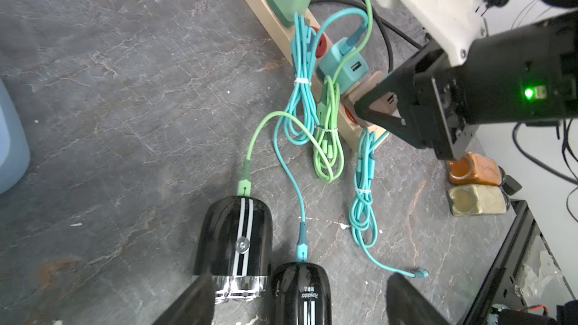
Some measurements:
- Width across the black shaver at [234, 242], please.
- 0.053 meters
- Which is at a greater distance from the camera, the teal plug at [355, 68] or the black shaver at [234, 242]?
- the teal plug
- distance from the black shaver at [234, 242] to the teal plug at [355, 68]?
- 0.181 meters
